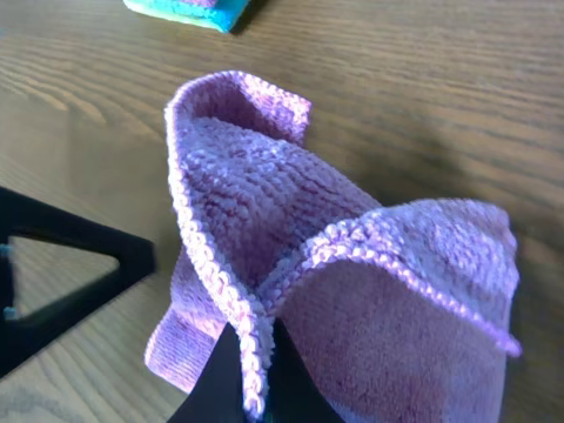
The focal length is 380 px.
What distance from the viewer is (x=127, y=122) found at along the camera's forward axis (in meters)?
0.309

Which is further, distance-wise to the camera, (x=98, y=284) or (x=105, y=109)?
(x=105, y=109)

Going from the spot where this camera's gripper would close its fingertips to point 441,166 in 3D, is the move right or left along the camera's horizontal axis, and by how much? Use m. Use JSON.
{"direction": "right", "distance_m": 0.094}

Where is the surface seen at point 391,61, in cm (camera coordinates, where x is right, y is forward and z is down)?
(7.1, 25.4, -9.7)

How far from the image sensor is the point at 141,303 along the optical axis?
0.765 feet

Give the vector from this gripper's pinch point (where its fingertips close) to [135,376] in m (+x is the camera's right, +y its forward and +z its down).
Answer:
(-0.076, 0.119, 0.061)

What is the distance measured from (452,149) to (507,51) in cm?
7.2

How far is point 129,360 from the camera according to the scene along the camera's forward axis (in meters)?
0.219

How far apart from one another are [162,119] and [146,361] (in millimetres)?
183

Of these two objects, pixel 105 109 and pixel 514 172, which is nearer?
pixel 514 172

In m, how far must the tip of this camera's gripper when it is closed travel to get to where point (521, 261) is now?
0.148

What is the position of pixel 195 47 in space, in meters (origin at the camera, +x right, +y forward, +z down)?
(-0.075, 0.323, -0.142)

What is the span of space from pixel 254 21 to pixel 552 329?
286 millimetres

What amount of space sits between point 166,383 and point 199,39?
27.4cm

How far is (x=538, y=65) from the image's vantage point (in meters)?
0.222

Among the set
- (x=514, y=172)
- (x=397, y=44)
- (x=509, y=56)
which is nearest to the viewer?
(x=514, y=172)

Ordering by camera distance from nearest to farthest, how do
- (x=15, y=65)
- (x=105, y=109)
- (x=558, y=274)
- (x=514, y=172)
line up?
1. (x=558, y=274)
2. (x=514, y=172)
3. (x=105, y=109)
4. (x=15, y=65)

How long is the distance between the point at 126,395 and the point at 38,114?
29.3cm

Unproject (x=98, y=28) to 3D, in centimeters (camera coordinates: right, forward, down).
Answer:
(-19.7, 38.8, -19.6)

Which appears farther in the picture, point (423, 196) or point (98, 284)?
point (423, 196)

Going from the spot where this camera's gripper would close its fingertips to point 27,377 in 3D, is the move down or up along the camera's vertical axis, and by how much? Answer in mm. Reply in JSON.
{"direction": "down", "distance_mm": 75}

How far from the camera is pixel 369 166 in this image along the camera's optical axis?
227 millimetres

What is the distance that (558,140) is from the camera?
20.2 centimetres

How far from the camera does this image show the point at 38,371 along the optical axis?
23.5cm

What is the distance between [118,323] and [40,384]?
2.56 inches

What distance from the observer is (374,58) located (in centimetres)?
25.9

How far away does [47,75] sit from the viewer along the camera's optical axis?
0.383 m
